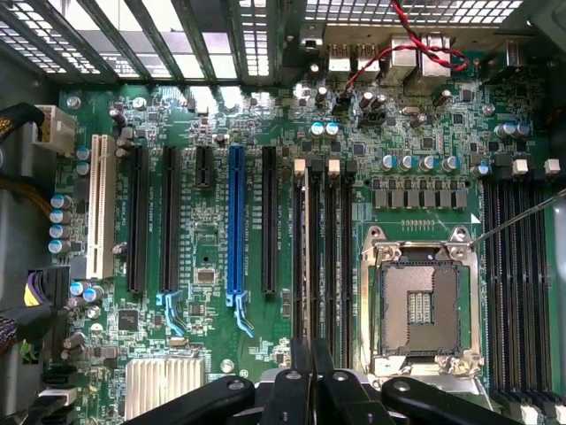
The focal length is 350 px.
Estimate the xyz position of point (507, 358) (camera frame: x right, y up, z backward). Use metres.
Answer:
(0.142, -0.090, -0.218)

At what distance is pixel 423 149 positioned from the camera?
0.745 ft

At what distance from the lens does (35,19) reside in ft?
0.53

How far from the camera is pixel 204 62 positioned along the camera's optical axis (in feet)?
0.66

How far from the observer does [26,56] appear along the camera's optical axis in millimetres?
190

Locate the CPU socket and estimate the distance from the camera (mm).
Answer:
[420,305], 220 mm

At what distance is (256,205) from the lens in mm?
222

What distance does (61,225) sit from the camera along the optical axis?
0.692 ft

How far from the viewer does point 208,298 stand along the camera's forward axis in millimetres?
217

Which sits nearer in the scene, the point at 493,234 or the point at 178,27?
the point at 178,27

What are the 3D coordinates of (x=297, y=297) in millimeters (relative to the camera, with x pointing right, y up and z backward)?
(9, -51, -217)

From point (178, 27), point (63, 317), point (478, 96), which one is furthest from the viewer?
point (478, 96)

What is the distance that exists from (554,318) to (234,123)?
0.24 metres

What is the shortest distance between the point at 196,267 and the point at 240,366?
0.07m

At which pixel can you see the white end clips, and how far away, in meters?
[299,166], 0.206 meters

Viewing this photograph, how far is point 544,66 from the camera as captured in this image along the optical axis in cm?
23.2

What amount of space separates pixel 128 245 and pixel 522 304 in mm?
250

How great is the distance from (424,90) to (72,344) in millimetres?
266

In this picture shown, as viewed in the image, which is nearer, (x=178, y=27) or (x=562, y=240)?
(x=178, y=27)
